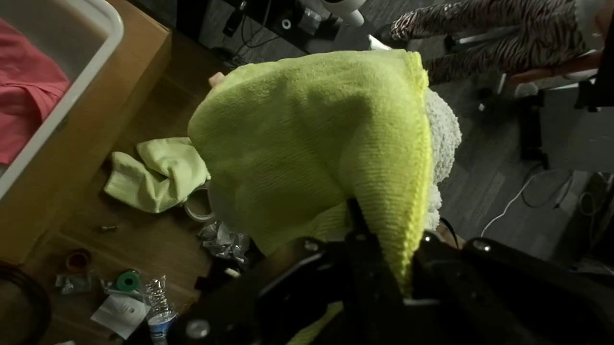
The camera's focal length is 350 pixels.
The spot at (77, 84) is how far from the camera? 48.2 cm.
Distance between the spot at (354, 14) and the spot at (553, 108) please 175.9 cm.
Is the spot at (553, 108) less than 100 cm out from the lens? No.
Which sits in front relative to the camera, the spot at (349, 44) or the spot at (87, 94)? The spot at (87, 94).
